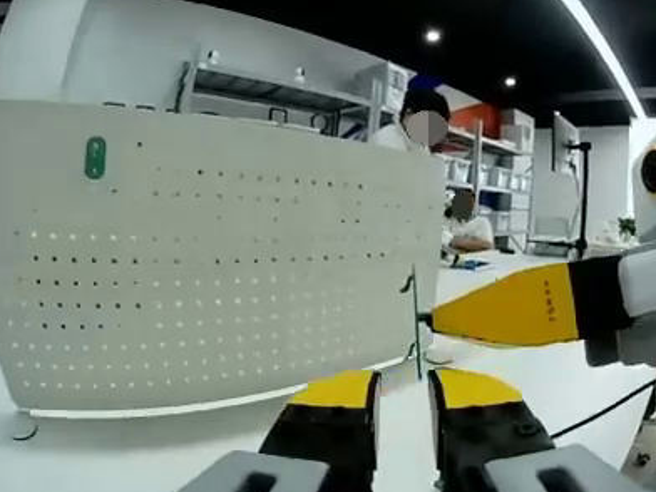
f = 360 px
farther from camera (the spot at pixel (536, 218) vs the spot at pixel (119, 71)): The spot at pixel (536, 218).
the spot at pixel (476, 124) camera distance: 3.5 m.
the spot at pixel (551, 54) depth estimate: 3.3 m.
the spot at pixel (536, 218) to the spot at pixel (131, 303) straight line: 5.1 m.
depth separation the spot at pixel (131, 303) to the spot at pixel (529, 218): 4.3 m.
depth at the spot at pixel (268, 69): 2.8 m.
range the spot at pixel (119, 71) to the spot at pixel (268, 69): 1.3 m.
